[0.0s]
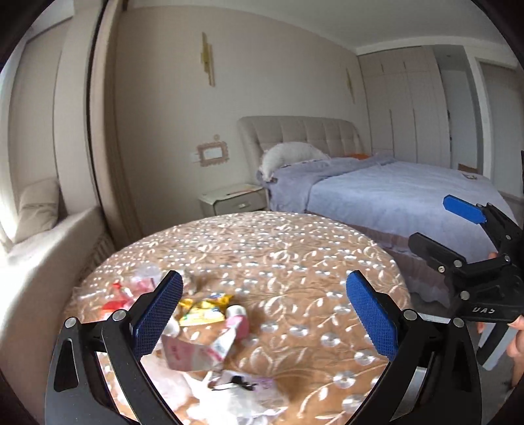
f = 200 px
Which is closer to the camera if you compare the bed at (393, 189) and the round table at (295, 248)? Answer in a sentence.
The round table is nearer the lens.
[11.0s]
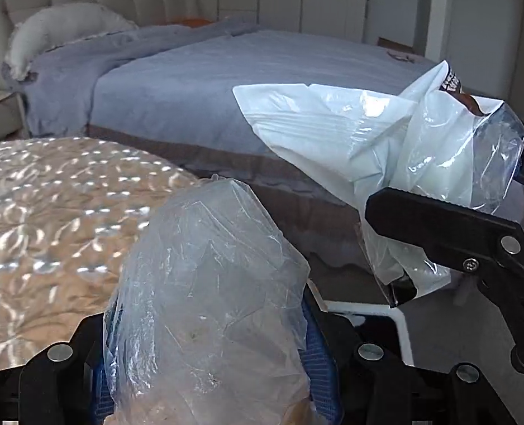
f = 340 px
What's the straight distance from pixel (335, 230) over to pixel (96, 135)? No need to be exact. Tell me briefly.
Roughly 86 cm.
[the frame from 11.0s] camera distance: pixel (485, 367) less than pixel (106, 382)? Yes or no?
No
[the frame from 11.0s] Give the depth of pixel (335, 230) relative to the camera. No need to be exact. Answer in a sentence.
That's 96 cm.
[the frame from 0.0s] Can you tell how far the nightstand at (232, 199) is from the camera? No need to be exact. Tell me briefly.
147 cm from the camera.
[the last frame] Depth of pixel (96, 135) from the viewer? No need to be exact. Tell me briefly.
109 cm, roughly.
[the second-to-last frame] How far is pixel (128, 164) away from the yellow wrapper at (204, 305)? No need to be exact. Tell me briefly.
149 cm
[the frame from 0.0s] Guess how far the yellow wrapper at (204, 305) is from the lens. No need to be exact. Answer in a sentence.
The yellow wrapper at (204, 305) sits about 27 cm away.
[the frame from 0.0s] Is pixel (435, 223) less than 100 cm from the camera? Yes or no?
Yes
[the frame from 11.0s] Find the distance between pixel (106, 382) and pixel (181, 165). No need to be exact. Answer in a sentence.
I'd say 99 cm.
